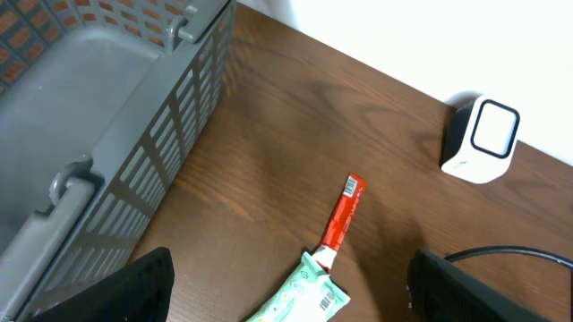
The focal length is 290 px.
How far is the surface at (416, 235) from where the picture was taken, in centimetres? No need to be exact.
Roughly 45 centimetres from the viewpoint.
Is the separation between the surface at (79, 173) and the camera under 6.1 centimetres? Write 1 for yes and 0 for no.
0
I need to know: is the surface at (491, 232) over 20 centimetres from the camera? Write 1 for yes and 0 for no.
1
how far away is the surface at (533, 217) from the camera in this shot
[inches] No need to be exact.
It's about 20 inches away.
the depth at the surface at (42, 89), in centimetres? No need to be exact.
Approximately 39 centimetres.
